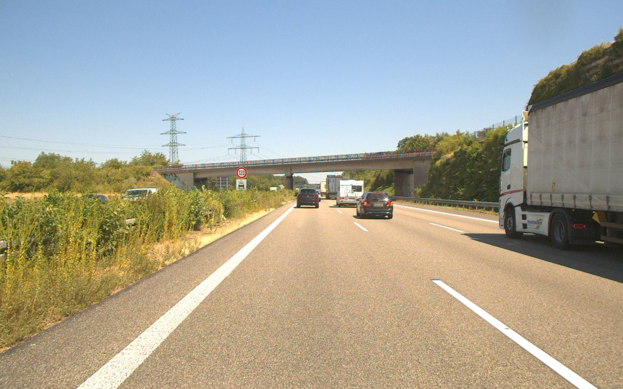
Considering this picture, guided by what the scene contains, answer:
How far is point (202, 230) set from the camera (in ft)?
67.0

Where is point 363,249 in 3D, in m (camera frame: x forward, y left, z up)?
(14.47, -1.36, -1.37)

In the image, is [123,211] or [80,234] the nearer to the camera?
[80,234]

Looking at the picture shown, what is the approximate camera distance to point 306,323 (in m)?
6.31

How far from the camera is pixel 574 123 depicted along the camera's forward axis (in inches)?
560

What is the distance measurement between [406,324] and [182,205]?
1266 centimetres

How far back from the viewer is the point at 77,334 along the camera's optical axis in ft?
19.2

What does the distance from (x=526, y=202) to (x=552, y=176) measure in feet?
6.93

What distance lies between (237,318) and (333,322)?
3.80 ft

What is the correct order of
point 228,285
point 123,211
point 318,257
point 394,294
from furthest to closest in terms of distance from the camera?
point 318,257 → point 123,211 → point 228,285 → point 394,294

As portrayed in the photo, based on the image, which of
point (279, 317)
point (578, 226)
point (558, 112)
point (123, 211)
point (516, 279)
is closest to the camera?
point (279, 317)

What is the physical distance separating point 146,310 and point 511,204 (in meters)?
14.8

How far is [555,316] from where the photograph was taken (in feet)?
22.2

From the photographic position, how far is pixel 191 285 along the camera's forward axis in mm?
8760

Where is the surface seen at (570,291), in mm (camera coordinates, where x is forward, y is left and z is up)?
(8586, -4059, -1447)

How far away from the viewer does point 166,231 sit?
15.2m

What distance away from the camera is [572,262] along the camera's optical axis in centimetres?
1194

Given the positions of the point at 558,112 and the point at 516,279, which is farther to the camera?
the point at 558,112

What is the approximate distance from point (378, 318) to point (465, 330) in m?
1.08

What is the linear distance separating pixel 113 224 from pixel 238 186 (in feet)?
85.5

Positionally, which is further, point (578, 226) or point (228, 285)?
point (578, 226)

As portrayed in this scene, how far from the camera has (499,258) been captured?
41.8 feet

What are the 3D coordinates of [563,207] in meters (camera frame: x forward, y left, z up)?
(15.49, -7.15, -0.35)
